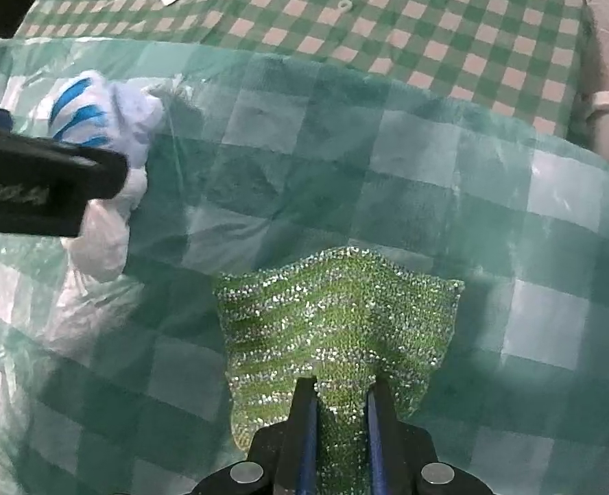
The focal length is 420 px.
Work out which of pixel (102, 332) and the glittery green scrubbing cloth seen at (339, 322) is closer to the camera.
The glittery green scrubbing cloth seen at (339, 322)
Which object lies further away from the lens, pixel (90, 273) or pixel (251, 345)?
Pixel (90, 273)
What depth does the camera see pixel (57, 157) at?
10 centimetres
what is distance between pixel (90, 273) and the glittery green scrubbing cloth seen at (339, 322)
11 centimetres
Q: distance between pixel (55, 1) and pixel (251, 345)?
105 centimetres
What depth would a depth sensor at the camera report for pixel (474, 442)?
14 centimetres
